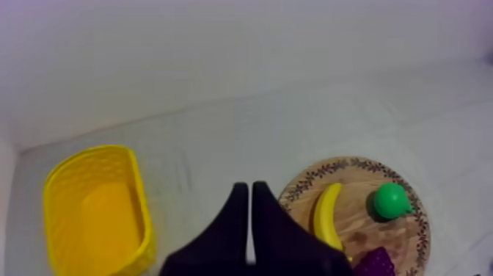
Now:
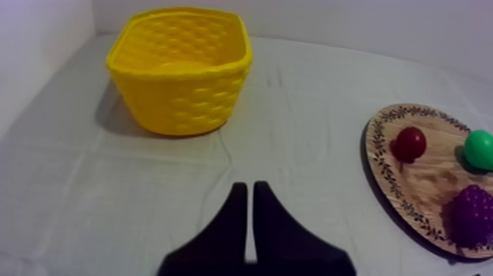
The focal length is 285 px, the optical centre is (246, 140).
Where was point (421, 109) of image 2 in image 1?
[330, 165]
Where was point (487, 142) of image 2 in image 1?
[395, 197]
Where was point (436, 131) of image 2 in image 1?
[347, 184]
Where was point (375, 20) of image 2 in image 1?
[272, 60]
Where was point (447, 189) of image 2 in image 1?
[355, 253]
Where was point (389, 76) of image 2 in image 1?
[296, 123]
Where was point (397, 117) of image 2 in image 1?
[305, 189]
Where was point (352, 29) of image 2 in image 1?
[250, 77]
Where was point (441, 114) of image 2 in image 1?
[352, 160]
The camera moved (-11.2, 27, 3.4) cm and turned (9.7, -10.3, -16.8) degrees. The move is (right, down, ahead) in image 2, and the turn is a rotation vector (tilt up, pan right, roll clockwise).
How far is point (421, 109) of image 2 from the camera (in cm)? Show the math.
In image 1: (330, 165)
Lens distortion: too large to triangulate
Depth ≈ 49.0 cm
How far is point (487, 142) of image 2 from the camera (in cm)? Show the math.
In image 1: (395, 197)
Lens distortion: too large to triangulate
Depth ≈ 35.7 cm
